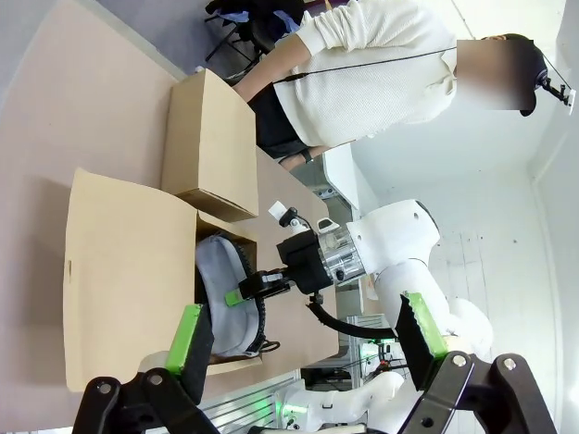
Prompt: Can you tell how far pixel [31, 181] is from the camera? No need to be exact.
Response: Depth: 0.3m.

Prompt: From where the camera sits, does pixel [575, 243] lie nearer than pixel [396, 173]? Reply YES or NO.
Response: YES

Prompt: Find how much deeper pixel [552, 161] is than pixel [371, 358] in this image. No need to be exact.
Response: Depth difference is 1.0m.

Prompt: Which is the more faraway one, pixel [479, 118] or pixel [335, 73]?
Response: Pixel [479, 118], it's more distant.

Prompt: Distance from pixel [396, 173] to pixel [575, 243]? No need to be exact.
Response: My estimate is 2.2m.

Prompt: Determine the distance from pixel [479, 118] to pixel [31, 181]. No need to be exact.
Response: Roughly 3.4m in a straight line.

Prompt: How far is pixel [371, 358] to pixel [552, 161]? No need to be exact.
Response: It comes to 3.0m.

